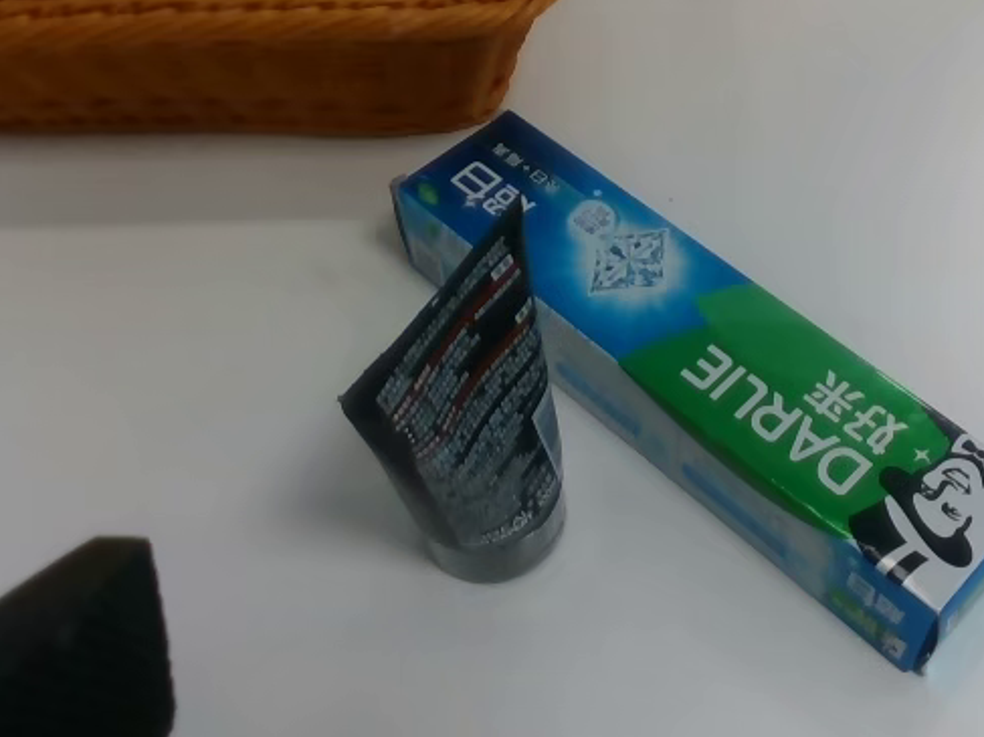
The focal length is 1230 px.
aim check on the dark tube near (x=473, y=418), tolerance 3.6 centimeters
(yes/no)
no

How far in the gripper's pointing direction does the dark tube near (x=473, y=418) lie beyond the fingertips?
around 20 centimeters

